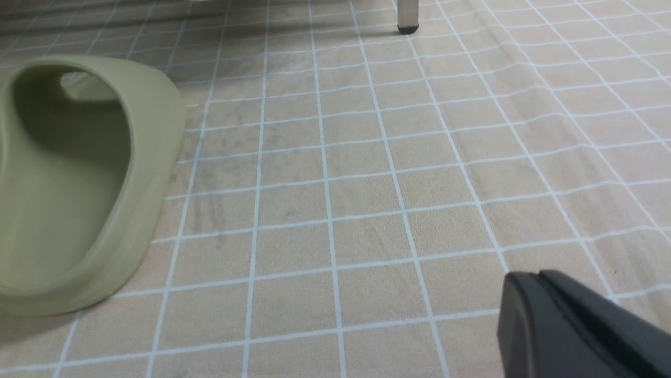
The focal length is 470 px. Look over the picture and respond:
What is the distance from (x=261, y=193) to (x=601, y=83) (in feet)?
0.958

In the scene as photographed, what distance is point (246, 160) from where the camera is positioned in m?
0.363

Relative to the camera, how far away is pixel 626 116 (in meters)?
0.361

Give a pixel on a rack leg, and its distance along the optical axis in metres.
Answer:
(407, 16), 0.485 metres

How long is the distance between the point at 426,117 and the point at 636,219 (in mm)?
164

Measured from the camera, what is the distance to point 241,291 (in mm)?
274

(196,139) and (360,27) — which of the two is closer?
(196,139)

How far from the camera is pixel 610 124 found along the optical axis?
0.356 metres

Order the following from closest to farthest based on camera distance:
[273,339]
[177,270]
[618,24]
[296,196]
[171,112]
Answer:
[273,339], [177,270], [296,196], [171,112], [618,24]

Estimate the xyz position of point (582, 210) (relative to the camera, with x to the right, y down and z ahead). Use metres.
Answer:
(0.147, 0.008, 0.297)

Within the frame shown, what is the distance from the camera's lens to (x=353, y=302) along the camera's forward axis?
0.862 feet

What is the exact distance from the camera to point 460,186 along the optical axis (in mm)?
322

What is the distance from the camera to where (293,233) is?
0.303m

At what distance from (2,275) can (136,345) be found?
0.086 meters

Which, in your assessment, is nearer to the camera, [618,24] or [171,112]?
[171,112]

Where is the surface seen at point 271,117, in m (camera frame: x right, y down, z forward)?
(-0.062, -0.067, 0.402)

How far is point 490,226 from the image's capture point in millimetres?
294

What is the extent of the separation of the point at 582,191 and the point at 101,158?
33.5 centimetres
